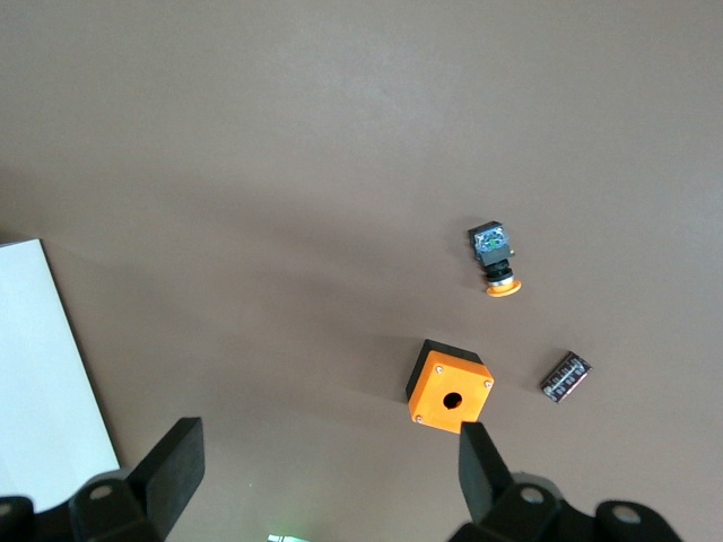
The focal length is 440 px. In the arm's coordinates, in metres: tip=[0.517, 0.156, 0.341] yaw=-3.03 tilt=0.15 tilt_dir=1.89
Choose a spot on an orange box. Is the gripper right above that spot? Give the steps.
Orange box: pixel (450, 383)
Spot straight below the gripper: (342, 247)
Gap right in the picture ≈ 0.118 m
Gap up in the picture ≈ -0.144 m
Picture right, in the arm's axes = (cos(yaw), sin(yaw)) = (cos(-3.03), sin(-3.03)) = (-0.994, -0.111)
Picture up, in the arm's axes = (-sin(yaw), cos(yaw)) = (0.111, -0.994)
Move = gap right × picture right + gap up × picture up = 0.118 × (-0.994, -0.111) + (-0.144) × (0.111, -0.994) = (-0.133, 0.130) m
New position = tip + move = (0.517, 0.156) + (-0.133, 0.130) = (0.384, 0.286) m
Length of the move = √((-0.133)² + 0.130²) = 0.186 m
Lined up (within 0.02 m)? 0.186 ≥ 0.02, so no
